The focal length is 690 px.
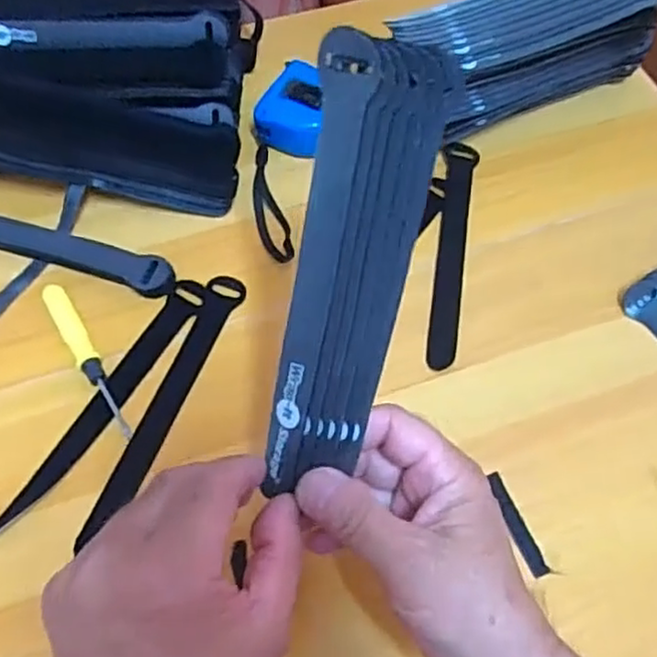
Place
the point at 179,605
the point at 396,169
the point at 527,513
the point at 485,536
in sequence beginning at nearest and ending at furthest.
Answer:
the point at 179,605, the point at 396,169, the point at 485,536, the point at 527,513

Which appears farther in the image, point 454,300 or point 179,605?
point 454,300

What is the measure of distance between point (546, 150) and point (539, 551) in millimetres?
314

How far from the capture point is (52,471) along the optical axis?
40.7 centimetres

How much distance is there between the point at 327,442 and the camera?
0.307m

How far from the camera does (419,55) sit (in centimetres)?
24.7

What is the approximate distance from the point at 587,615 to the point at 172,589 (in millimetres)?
242

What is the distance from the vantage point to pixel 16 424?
1.373ft

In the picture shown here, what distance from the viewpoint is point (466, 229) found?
499mm

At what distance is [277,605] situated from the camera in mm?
276

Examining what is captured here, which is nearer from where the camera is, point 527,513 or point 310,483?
point 310,483

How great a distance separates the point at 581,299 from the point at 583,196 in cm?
10.5

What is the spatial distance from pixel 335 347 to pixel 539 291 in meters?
0.228

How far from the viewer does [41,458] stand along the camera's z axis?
1.347 ft

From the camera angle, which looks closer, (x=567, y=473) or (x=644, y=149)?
(x=567, y=473)

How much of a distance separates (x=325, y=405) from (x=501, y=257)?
0.237m

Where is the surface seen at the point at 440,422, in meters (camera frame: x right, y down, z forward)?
(0.069, 0.058, 0.423)

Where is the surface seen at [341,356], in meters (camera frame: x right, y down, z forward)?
(0.006, 0.012, 0.294)

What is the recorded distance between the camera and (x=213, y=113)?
501 millimetres

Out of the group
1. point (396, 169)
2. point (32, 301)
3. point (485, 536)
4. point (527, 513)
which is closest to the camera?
point (396, 169)

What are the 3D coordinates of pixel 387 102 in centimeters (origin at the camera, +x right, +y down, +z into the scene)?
(2.2, -8.3, 25.5)

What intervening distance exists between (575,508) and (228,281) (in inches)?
10.36

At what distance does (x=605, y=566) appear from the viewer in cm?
38.2
